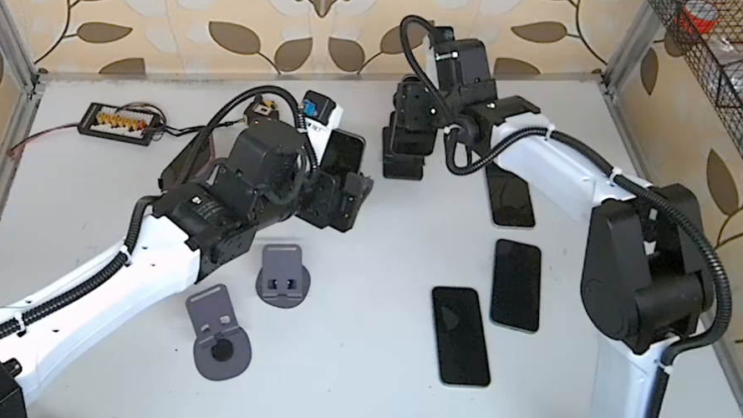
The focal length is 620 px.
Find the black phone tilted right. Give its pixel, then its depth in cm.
(515, 282), 93.1 cm
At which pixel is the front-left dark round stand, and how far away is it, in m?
(221, 349), 0.876 m
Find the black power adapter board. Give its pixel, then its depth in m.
(136, 122), 1.135 m
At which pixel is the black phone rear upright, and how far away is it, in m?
(397, 120), 0.921 m
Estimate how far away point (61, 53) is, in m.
1.226
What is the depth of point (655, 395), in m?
0.577
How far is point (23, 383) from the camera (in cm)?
42.7
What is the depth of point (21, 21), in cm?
117.5
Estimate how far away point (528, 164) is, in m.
0.653
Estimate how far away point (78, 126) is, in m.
1.139
